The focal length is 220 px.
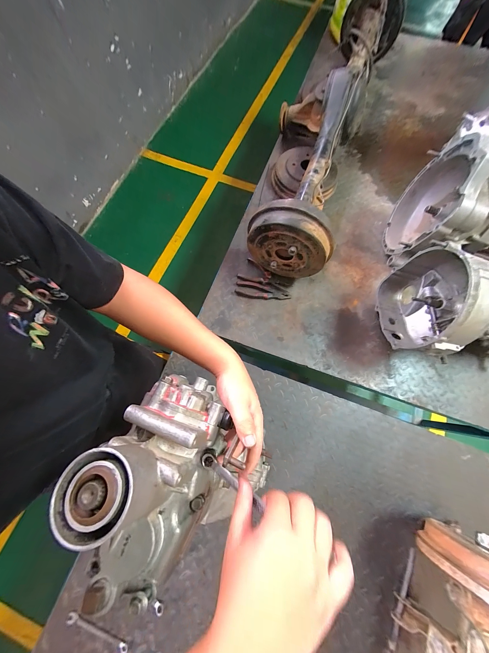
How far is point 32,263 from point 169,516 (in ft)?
0.989

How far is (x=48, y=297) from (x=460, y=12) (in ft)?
7.269

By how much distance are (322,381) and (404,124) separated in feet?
4.223

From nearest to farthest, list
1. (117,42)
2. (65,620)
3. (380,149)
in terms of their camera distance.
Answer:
1. (65,620)
2. (380,149)
3. (117,42)

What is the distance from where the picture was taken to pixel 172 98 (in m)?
1.847

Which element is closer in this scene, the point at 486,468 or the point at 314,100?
the point at 486,468

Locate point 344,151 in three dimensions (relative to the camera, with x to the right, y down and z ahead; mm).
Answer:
(428, -748, 942)

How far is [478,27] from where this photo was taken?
1218 millimetres

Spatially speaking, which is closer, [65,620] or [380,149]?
[65,620]

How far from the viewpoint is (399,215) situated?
84.4 centimetres

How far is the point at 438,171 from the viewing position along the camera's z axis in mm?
701

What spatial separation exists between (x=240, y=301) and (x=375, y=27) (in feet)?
4.043

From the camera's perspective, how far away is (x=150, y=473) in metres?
0.207

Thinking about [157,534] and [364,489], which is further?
[364,489]

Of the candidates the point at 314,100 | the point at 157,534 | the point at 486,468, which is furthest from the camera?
the point at 314,100

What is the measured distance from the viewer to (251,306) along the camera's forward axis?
0.762 m

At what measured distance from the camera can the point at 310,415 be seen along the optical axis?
656 millimetres

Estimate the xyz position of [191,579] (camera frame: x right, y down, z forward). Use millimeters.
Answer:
(-132, 630, 549)

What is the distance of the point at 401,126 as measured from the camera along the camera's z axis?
106.9 centimetres

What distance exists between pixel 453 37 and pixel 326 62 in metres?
0.776

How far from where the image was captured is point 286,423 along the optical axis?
64.8 centimetres

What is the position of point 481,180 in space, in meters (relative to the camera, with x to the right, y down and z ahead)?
(0.566, -0.350, 0.528)

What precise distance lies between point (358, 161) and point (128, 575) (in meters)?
1.340
